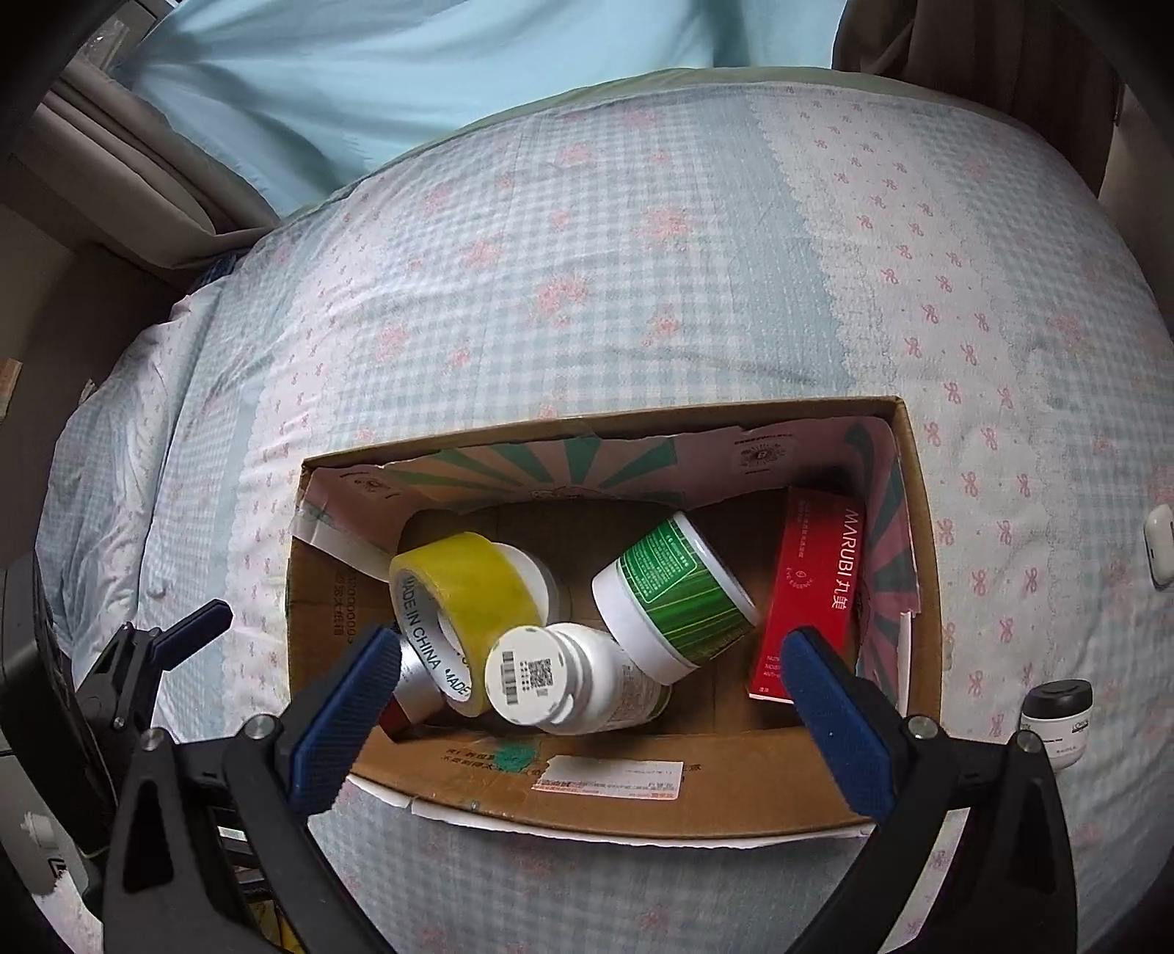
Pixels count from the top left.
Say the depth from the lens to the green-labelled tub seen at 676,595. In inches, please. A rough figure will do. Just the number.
7
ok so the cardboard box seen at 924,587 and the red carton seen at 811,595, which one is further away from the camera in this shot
red carton
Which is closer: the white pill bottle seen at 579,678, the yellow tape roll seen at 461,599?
white pill bottle
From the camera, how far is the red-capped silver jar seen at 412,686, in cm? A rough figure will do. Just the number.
23
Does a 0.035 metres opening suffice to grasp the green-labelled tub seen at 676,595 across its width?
No
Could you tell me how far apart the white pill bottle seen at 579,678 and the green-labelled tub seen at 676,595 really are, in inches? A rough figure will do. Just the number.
2
